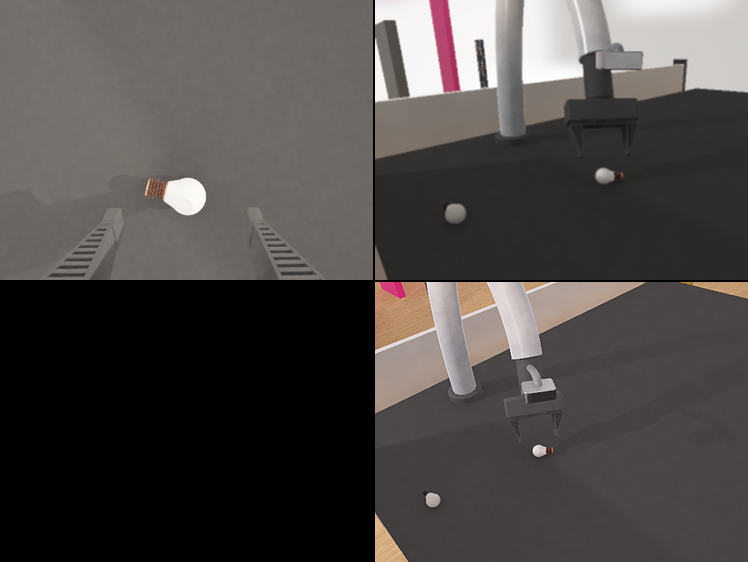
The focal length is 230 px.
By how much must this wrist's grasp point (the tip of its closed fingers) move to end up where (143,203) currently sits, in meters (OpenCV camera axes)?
(-0.031, 0.002, 0.043)

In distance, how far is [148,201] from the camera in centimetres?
17.9

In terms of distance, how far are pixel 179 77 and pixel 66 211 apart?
13.4 centimetres

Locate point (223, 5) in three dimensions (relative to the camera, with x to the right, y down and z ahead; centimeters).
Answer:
(2.9, -10.9, 18.6)

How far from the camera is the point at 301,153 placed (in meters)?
0.187

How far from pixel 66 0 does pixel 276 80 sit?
177 mm

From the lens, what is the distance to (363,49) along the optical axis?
19.1cm

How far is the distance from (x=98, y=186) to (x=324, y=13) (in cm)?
22.8

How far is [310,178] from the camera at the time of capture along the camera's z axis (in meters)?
0.186

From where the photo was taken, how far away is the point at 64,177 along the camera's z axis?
177 millimetres

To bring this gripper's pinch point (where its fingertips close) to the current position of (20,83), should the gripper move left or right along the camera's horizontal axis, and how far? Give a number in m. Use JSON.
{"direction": "left", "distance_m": 0.124}

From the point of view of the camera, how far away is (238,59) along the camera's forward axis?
0.610ft

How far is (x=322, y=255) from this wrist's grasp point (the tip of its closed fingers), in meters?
0.130

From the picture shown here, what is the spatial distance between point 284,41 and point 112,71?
0.140 meters

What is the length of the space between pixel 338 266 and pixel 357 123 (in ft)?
0.381

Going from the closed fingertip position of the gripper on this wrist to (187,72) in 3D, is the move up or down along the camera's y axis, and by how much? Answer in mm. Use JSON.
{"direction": "up", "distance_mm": 99}

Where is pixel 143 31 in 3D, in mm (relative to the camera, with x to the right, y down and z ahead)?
(-34, -86, 183)

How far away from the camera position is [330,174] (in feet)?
0.615

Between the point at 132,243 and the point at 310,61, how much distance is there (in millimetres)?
202

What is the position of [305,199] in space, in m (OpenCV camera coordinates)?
(0.096, 0.047, 0.186)

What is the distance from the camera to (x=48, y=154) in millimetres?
176

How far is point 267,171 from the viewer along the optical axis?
18.5 cm
